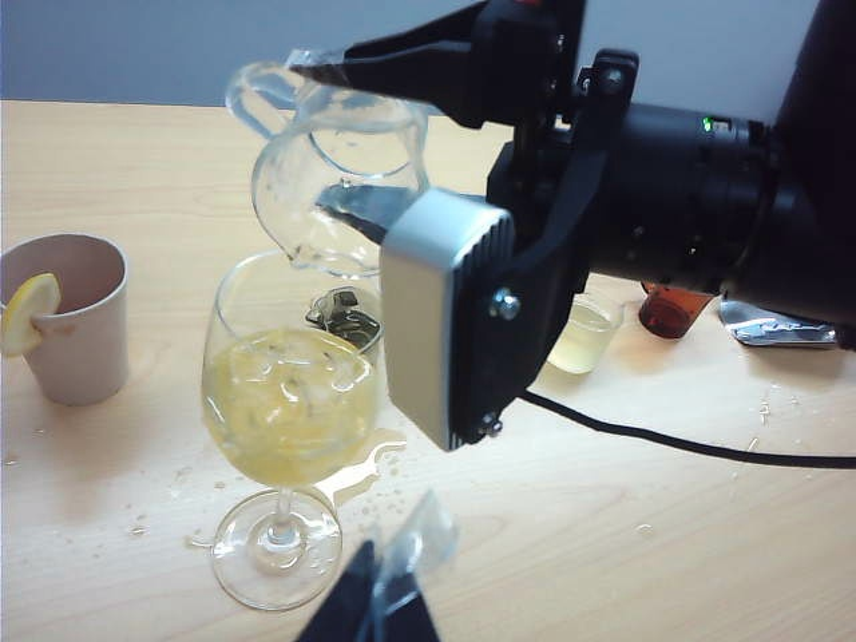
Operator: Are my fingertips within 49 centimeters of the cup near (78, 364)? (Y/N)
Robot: Y
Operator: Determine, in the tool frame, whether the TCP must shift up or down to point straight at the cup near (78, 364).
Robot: down
